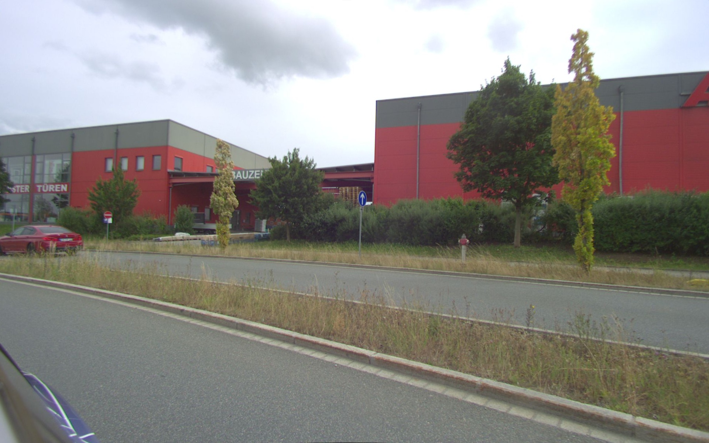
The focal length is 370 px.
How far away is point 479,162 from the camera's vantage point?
645 inches

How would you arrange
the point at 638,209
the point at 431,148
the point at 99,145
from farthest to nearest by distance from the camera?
the point at 99,145, the point at 431,148, the point at 638,209

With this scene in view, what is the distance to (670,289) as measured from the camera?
766 cm

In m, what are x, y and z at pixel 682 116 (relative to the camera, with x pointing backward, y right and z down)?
(-24.19, 21.94, -6.62)

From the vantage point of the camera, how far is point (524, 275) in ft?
31.7

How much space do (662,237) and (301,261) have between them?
46.1 ft

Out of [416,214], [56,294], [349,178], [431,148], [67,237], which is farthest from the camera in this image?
[349,178]

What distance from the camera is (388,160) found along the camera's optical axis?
30.3 m

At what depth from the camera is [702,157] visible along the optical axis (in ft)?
78.1

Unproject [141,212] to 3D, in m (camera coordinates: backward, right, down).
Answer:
(-38.41, -21.59, -0.84)

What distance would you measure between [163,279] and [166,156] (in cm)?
3278

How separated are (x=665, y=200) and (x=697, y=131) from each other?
49.4 ft

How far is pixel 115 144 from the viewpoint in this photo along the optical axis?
3991 cm

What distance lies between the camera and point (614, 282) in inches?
332

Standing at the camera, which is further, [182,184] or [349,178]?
[182,184]

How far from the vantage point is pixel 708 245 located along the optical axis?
14.5m

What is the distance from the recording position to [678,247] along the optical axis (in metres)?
15.4

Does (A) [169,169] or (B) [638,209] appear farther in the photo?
(A) [169,169]

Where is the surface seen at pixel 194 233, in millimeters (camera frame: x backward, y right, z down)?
(-35577, -14881, 1211)

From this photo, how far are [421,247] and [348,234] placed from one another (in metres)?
4.93

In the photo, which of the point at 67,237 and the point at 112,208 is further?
the point at 112,208

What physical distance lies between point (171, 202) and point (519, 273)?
121 ft

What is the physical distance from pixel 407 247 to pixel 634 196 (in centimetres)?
1035
